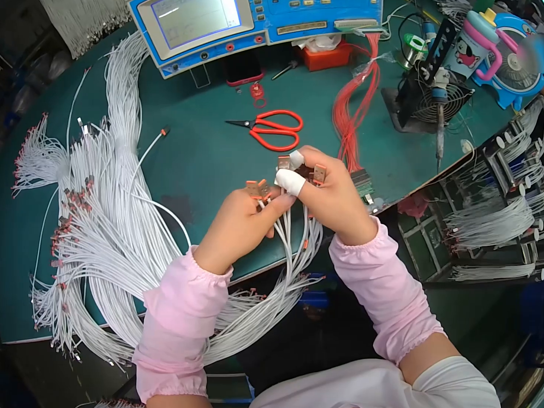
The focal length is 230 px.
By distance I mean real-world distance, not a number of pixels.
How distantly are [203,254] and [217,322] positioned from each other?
7.18 inches

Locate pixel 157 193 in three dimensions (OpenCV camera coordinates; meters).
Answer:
(-0.196, -0.017, 0.358)

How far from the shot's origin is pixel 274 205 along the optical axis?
24.6cm

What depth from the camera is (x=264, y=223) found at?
24.0cm

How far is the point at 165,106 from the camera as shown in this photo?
1.338 feet

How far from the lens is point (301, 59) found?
0.398m

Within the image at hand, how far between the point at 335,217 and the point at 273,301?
0.212 metres

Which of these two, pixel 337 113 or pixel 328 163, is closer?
pixel 328 163

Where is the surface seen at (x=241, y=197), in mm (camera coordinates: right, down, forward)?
(-32, -7, 237)

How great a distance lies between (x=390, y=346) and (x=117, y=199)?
0.474 metres

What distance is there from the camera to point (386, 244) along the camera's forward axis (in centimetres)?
23.6

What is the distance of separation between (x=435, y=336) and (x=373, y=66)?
408mm

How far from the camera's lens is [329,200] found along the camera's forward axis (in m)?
0.221

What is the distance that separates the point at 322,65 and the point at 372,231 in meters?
0.345

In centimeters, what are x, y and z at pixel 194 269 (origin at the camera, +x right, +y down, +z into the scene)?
(-7.8, 6.6, 21.6)

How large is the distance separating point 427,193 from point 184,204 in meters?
1.309

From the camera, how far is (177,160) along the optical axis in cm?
37.4

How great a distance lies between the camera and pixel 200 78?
1.305 feet

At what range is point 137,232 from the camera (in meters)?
0.306

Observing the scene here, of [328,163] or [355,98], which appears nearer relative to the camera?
[328,163]
